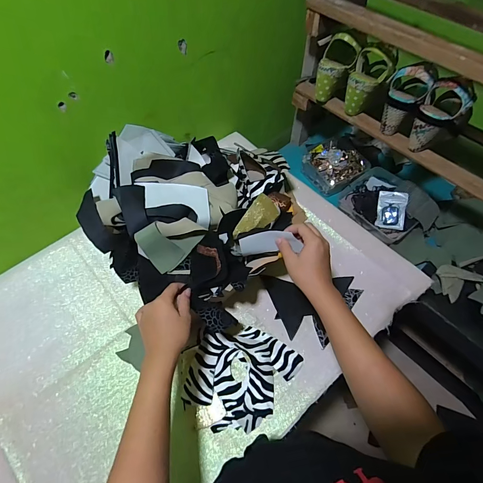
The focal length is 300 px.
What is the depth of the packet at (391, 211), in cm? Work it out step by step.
Edge pixels: (394, 191), (389, 229)
Actual size ≈ 10.2 cm
Apparent size = sqrt((394 - 389)^2 + (229 - 191)^2) = 38 px
Distance = focal length * actual size / apparent size = 300 * 10.2 / 38 = 80.5 cm
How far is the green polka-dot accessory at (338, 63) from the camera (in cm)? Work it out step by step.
Edge pixels: (350, 34), (318, 102)
Actual size ≈ 17.5 cm
Apparent size = sqrt((350 - 318)^2 + (102 - 34)^2) = 75 px
Distance = focal length * actual size / apparent size = 300 * 17.5 / 75 = 70.0 cm
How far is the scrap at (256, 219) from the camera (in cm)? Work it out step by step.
Edge pixels: (267, 196), (234, 239)
Actual size ≈ 9.8 cm
Apparent size = sqrt((267 - 234)^2 + (239 - 196)^2) = 54 px
Distance = focal length * actual size / apparent size = 300 * 9.8 / 54 = 54.4 cm
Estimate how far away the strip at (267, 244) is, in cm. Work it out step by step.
Edge pixels: (238, 244), (301, 241)
Actual size ≈ 10.1 cm
Apparent size = sqrt((301 - 238)^2 + (244 - 241)^2) = 63 px
Distance = focal length * actual size / apparent size = 300 * 10.1 / 63 = 48.1 cm
